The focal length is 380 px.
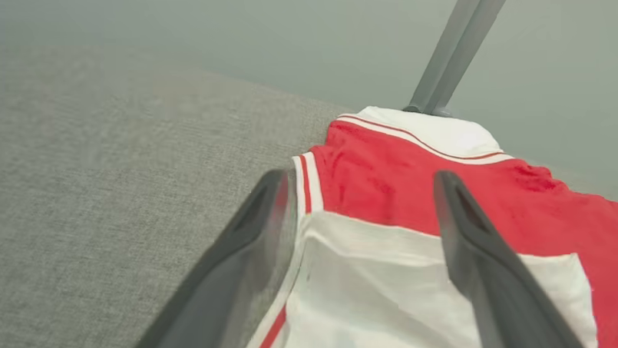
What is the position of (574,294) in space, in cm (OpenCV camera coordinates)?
(12.2, 5.6, 16.0)

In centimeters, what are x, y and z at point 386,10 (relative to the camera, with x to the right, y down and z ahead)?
(11.2, -23.7, 52.3)

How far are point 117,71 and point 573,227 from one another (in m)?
0.342

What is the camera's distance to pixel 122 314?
0.487 feet

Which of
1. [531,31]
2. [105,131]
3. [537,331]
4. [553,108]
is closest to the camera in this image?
[537,331]

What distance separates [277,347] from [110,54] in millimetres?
248

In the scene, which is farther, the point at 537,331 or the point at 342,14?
the point at 342,14

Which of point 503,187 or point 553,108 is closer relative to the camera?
point 503,187

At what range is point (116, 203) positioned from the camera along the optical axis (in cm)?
18.5

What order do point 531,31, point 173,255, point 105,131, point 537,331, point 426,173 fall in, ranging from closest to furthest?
point 537,331 → point 173,255 → point 105,131 → point 426,173 → point 531,31

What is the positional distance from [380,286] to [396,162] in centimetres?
11.1

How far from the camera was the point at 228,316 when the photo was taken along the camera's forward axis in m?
0.071

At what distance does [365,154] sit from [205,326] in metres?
0.194

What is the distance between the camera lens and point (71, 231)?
0.555ft

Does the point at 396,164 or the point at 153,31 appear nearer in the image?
the point at 396,164

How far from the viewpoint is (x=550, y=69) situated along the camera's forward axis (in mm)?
566

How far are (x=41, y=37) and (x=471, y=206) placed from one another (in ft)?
1.079

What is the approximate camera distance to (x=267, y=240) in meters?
0.088

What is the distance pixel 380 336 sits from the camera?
0.156 m

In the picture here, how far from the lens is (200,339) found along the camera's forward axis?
66 mm

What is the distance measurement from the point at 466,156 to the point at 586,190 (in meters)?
0.130

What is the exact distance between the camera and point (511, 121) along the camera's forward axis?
0.639 meters

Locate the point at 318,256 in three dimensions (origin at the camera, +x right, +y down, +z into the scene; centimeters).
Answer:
(0.5, 3.8, 17.4)
